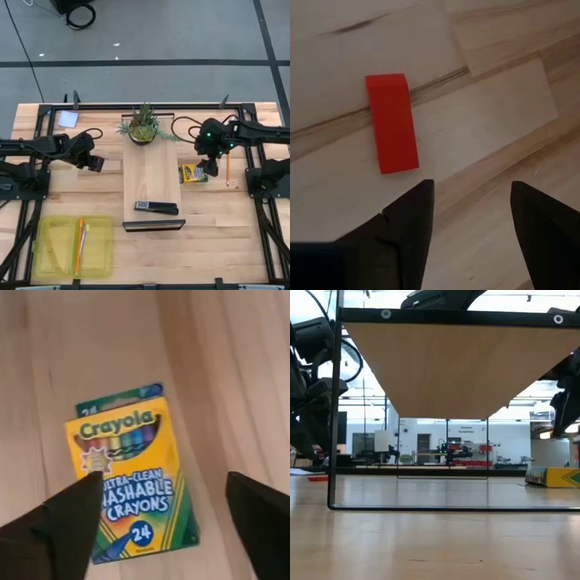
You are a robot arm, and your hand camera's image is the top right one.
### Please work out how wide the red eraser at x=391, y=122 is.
Maybe 2.0 centimeters.

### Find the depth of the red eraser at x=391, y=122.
13.5 centimeters, roughly.

